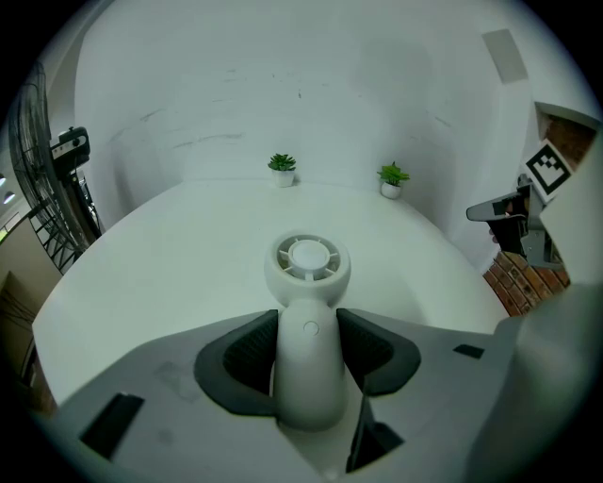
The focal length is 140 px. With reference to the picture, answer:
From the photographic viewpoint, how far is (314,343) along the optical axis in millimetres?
69

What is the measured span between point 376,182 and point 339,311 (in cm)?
45.5

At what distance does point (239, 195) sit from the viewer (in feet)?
1.01

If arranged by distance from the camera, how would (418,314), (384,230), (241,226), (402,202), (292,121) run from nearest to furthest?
(418,314) < (241,226) < (384,230) < (292,121) < (402,202)

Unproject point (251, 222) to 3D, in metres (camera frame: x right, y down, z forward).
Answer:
(-0.086, -0.033, 0.224)

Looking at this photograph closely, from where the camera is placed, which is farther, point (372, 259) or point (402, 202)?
point (402, 202)

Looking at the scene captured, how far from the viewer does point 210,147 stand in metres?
0.35

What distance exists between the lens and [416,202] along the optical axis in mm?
441

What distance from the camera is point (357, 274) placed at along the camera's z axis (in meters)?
0.15

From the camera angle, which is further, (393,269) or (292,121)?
(292,121)

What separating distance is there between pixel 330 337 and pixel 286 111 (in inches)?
18.57

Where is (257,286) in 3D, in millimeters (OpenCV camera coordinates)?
(-45, 43, 132)

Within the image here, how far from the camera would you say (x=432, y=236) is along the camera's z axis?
0.786 feet

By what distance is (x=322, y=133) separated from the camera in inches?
13.30

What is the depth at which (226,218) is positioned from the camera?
0.23 meters

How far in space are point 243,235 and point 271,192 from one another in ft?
0.57

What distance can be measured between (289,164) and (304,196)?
0.308 feet

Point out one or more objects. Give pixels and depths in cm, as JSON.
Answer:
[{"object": "fan", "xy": [308, 261], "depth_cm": 10.2}]
